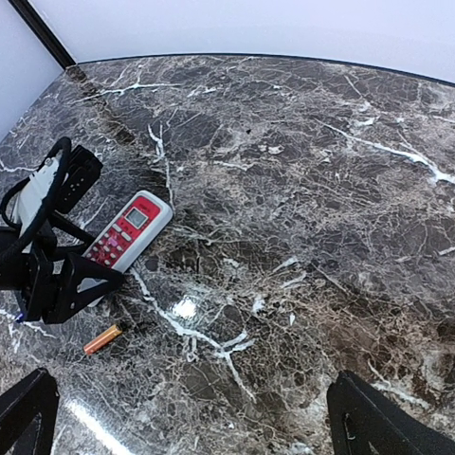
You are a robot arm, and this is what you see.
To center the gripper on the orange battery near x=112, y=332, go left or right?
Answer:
left
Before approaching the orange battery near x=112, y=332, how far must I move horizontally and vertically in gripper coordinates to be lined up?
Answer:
Left by 7.6cm and down by 12.3cm
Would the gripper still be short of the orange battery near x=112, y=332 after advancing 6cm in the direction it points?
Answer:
Yes
